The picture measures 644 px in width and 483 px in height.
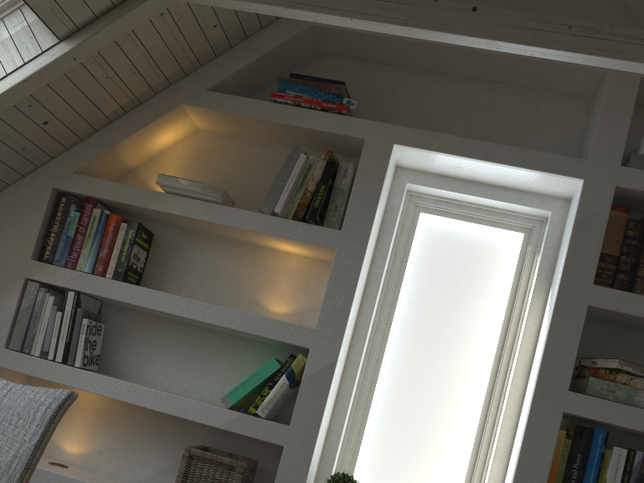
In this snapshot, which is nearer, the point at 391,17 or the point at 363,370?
the point at 391,17

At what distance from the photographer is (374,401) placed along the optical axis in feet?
8.58

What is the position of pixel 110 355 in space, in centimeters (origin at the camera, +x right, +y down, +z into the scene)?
(-77, 41, 262)

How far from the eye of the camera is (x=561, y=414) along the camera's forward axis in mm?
2180

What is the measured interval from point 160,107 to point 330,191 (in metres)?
0.67

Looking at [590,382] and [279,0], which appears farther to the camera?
[590,382]

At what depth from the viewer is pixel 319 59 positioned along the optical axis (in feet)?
9.21

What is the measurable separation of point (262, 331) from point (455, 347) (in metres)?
0.72

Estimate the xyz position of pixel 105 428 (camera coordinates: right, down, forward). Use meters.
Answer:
(-0.78, 0.67, 2.56)

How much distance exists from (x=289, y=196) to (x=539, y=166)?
2.62 feet

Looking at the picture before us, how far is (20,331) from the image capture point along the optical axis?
2486 mm

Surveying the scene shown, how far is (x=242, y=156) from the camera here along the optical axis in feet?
9.02

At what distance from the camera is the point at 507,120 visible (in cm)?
265

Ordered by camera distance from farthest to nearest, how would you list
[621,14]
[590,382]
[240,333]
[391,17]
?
[621,14], [240,333], [590,382], [391,17]

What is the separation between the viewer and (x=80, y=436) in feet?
8.40

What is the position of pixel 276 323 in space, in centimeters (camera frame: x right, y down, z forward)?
(-15, 26, 237)

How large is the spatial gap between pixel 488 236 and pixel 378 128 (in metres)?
0.59

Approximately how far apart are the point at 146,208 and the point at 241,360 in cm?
62

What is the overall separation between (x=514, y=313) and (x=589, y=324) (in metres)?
0.25

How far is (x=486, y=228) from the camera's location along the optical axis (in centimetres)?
273

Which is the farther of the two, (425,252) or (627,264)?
(425,252)

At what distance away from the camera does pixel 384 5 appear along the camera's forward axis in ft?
6.56

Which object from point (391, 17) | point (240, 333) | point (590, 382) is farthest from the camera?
point (240, 333)
